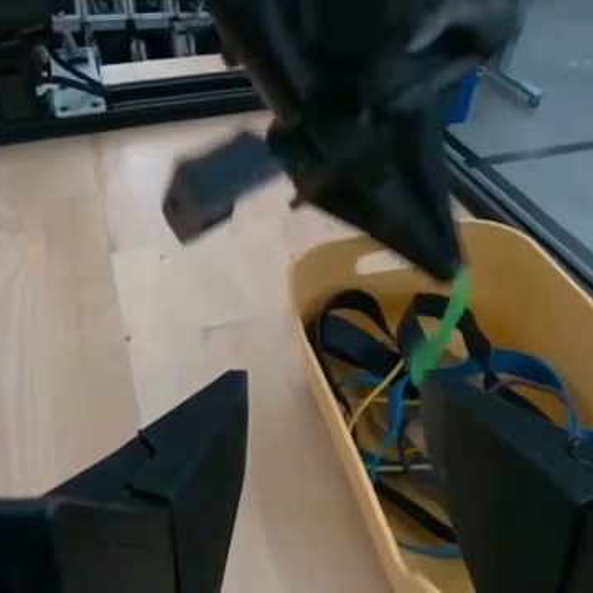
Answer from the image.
In this image, the yellow bin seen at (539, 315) sits on the gripper's right.
The forward distance from the fingertips along the tool axis to the yellow bin is 0.18 m.
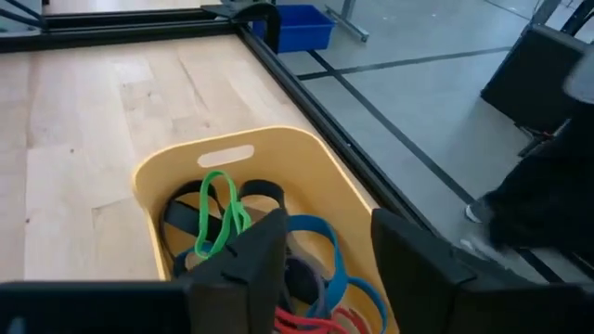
In this image, the yellow bin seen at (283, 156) sits on the gripper's left.
The forward distance from the fingertips along the tool axis to the yellow bin is 0.16 m.
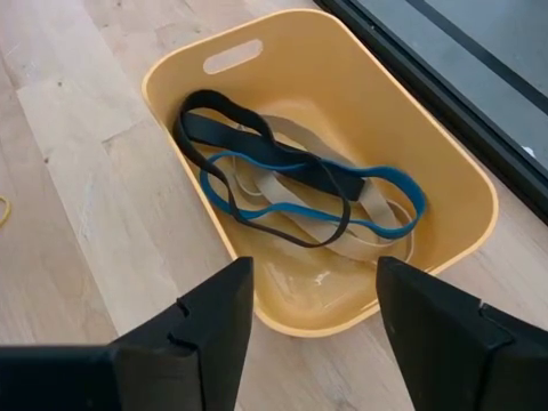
The forward distance from the fingertips along the tool axis to the yellow bin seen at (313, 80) is 0.22 m.
